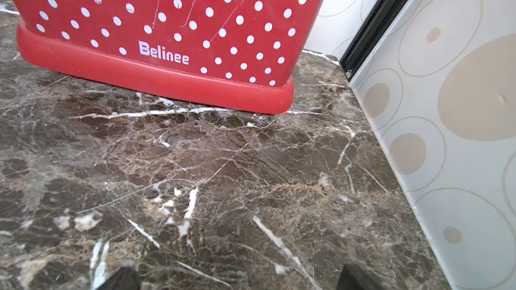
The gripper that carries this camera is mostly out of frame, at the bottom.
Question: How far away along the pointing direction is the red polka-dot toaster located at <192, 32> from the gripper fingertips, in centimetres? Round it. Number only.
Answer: 14

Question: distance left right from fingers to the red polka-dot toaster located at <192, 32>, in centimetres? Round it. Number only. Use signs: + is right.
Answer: -4

